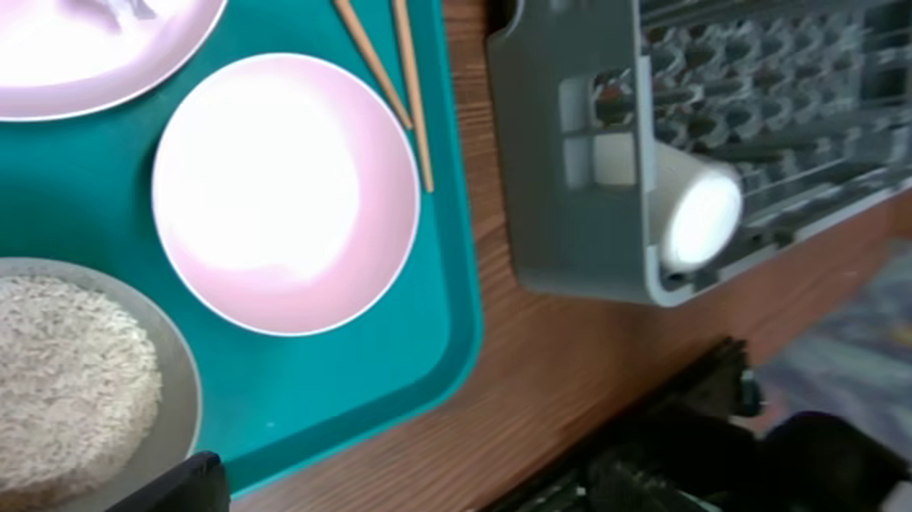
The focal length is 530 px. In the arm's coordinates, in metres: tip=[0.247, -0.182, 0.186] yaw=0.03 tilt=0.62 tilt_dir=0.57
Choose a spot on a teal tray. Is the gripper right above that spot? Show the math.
Teal tray: at (12, 189)
Going straight down, the gripper lands at: (230, 327)
Offset right in the picture ≈ -0.073 m
Offset up in the picture ≈ 0.055 m
Picture right, in the arm's axes = (cos(yaw), sin(yaw)) = (cos(0.03), sin(0.03)) = (1.000, 0.030)
Picture up, in the arm's axes = (-sin(yaw), cos(yaw)) = (-0.030, 1.000)
Move = offset right × picture right + offset up × picture up = -0.073 × (1.000, 0.030) + 0.055 × (-0.030, 1.000) = (-0.075, 0.053) m
Goal = tip + move = (0.247, -0.182) + (-0.075, 0.053) = (0.172, -0.129) m
Distance to move = √((-0.075)² + 0.053²) = 0.092 m
Lined up (within 0.02 m)? 0.092 ≥ 0.02, so no
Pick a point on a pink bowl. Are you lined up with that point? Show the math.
Pink bowl: at (290, 192)
Going straight down, the gripper lands at: (230, 327)
Offset right in the picture ≈ 0.040 m
Offset up in the picture ≈ 0.057 m
Picture right, in the arm's axes = (cos(yaw), sin(yaw)) = (cos(0.03), sin(0.03)) = (1.000, 0.030)
Picture up, in the arm's axes = (-sin(yaw), cos(yaw)) = (-0.030, 1.000)
Move = offset right × picture right + offset up × picture up = 0.040 × (1.000, 0.030) + 0.057 × (-0.030, 1.000) = (0.038, 0.058) m
Goal = tip + move = (0.247, -0.182) + (0.038, 0.058) = (0.285, -0.124) m
Distance to move = √(0.038² + 0.058²) = 0.069 m
Lined up (within 0.02 m)? 0.069 ≥ 0.02, so no
